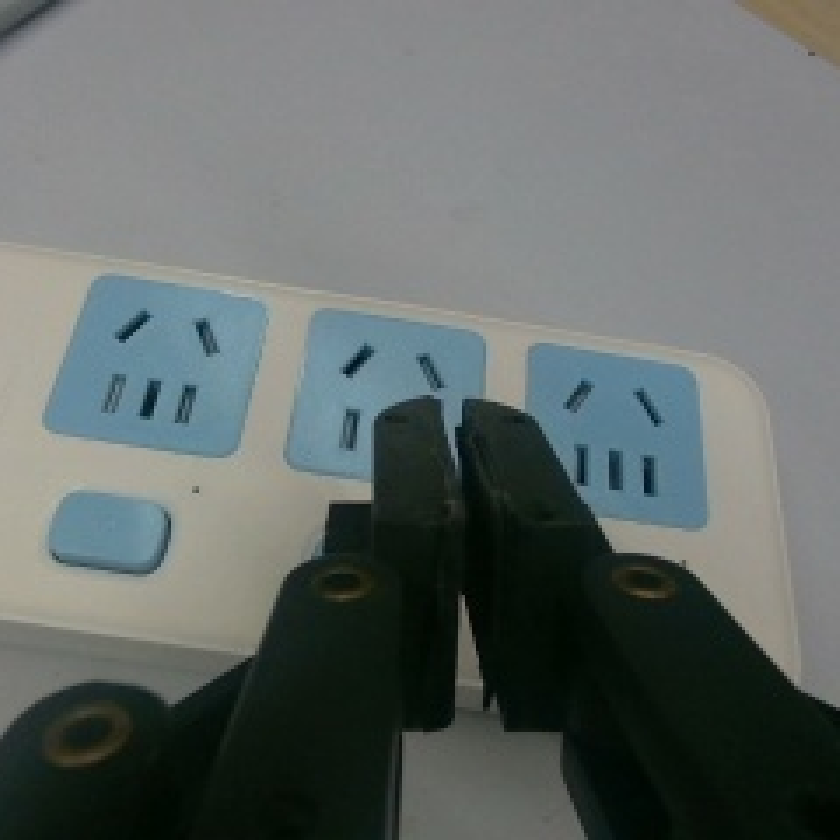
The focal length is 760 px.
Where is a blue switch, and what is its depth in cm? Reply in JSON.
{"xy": [110, 530], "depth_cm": 12.2}
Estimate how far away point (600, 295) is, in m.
0.193
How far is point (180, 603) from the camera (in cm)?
11.9
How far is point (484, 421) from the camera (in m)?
0.097
